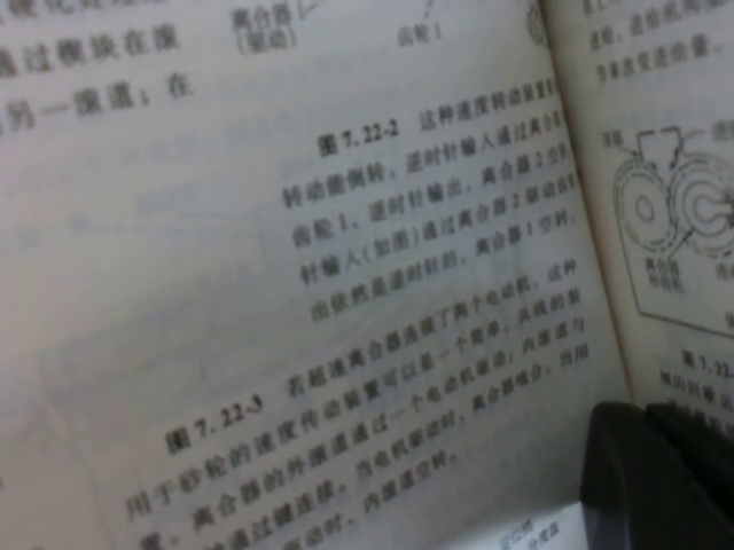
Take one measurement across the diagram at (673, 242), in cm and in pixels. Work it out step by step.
Physical span: about 3.1 cm
Edge pixels: (673, 127), (673, 321)
Apparent span = 321 - 127 = 194 px
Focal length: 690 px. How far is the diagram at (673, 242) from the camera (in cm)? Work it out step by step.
Distance from the camera = focal length * physical span / apparent span = 690 * 3.1 / 194 = 11.0 cm
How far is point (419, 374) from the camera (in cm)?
10.1
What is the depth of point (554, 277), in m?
0.115
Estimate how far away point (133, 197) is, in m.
0.084
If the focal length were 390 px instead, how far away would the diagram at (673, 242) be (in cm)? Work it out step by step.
Distance from the camera = focal length * physical span / apparent span = 390 * 3.1 / 194 = 6.2 cm
